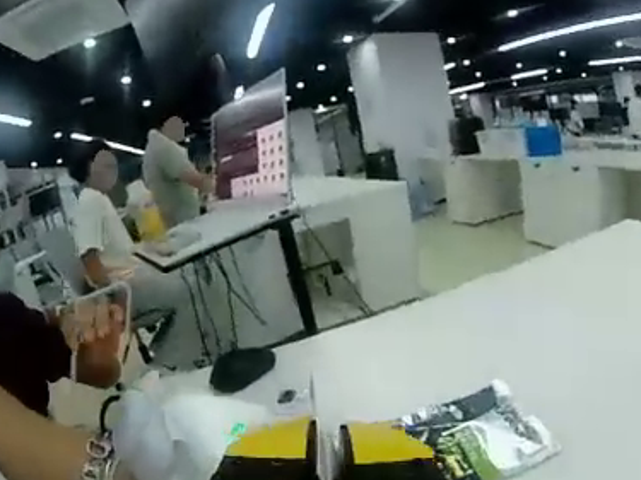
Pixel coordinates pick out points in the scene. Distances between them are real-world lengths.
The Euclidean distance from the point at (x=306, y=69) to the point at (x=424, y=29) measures 1.9 m.
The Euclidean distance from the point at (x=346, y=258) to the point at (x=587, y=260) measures 1.6 m.
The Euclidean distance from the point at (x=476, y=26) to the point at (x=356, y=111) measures 2.3 m.
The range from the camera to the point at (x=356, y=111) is 5.2 m.
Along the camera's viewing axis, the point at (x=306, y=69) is 5.1 m out.
